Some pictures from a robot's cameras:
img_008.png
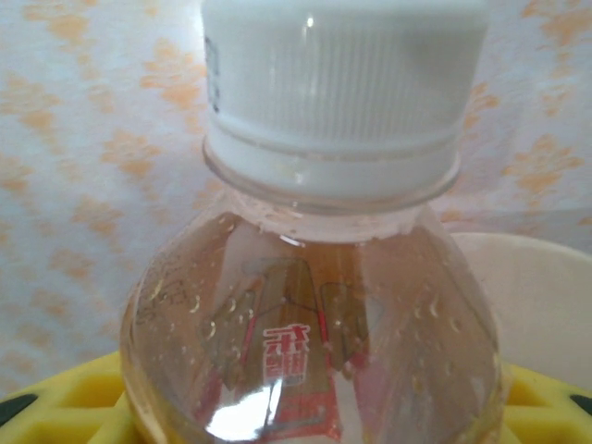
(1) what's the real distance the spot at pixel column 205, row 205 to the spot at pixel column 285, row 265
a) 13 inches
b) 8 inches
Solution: b)
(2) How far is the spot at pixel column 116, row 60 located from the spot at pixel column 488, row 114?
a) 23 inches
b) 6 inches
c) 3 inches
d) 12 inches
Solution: d)
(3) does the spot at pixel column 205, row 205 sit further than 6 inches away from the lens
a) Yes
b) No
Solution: a)
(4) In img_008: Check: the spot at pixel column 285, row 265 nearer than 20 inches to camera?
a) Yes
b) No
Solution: a)
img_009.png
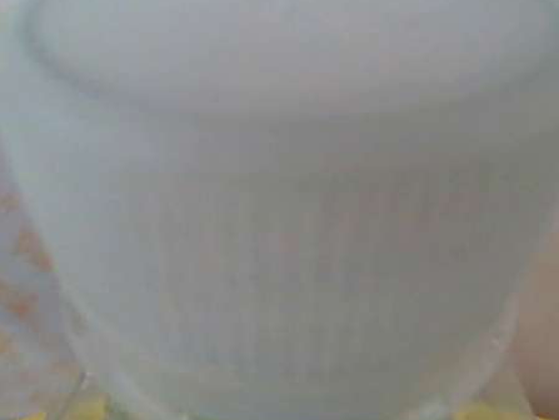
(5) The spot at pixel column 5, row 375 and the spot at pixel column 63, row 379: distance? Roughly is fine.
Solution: 3 inches
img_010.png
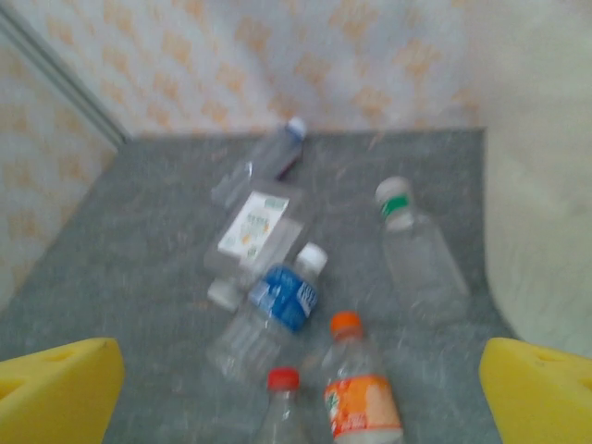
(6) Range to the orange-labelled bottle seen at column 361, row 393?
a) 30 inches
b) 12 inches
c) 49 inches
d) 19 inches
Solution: b)
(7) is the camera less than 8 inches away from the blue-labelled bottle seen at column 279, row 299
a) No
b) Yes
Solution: a)
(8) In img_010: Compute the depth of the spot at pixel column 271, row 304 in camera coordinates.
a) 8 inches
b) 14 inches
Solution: b)
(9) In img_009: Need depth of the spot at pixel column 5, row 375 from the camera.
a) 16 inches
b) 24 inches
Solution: b)
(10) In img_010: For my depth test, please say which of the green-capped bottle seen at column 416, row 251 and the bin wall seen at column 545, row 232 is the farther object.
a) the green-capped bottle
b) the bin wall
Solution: a)
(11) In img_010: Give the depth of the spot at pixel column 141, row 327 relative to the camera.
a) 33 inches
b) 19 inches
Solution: b)
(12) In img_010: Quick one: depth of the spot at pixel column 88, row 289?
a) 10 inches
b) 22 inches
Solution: b)
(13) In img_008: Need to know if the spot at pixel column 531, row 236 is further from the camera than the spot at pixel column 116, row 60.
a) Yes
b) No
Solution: a)
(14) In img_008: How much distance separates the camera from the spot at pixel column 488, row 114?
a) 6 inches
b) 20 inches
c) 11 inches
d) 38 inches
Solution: c)
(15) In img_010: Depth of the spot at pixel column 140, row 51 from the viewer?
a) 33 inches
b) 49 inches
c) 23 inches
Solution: c)
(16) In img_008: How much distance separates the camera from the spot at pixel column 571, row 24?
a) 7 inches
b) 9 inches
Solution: b)
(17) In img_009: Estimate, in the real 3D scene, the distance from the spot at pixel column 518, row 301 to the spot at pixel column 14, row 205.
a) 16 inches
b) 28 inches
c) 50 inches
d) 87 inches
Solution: a)
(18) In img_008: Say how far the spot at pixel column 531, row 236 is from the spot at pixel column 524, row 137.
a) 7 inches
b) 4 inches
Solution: b)
